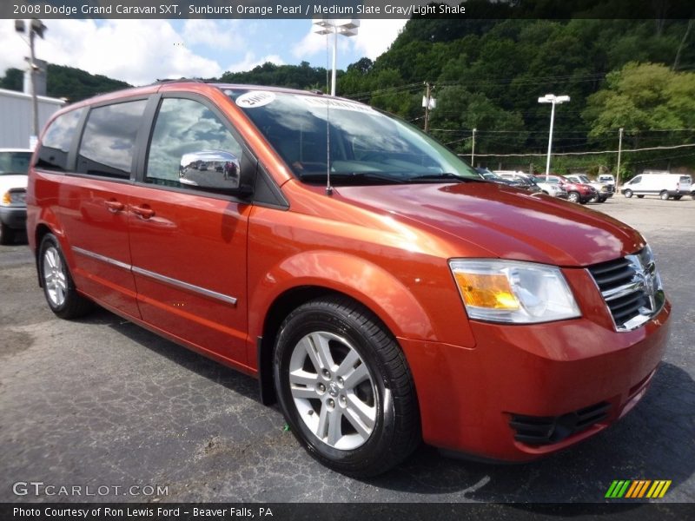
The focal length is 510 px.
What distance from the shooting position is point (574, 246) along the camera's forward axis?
2.02m

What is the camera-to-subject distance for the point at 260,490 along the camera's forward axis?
2.15 meters

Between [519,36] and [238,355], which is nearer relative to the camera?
[238,355]

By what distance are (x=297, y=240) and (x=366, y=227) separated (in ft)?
1.14

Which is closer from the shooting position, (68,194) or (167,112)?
(167,112)

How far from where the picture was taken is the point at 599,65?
70.4m

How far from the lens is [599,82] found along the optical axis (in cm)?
6800

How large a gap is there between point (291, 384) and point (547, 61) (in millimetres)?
77772

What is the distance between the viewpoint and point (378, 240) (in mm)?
2014

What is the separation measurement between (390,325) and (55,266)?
353 centimetres

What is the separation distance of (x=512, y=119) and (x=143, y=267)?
73171 millimetres

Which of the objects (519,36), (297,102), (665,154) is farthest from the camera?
(519,36)

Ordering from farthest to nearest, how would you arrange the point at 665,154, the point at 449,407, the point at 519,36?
the point at 519,36, the point at 665,154, the point at 449,407

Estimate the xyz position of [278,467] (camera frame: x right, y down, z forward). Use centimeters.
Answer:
(-31, 93, 230)

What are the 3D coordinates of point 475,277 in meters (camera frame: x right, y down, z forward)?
(0.46, 0.06, 1.83)

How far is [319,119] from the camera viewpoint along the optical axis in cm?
292

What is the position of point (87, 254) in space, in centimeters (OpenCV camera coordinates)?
(-186, -4, 366)

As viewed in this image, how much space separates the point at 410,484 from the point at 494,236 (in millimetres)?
1111

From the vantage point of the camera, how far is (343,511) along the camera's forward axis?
2.02 m

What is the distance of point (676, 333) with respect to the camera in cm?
409

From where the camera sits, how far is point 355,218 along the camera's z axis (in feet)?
6.95

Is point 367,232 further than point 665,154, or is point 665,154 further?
point 665,154

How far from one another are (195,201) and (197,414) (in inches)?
45.0
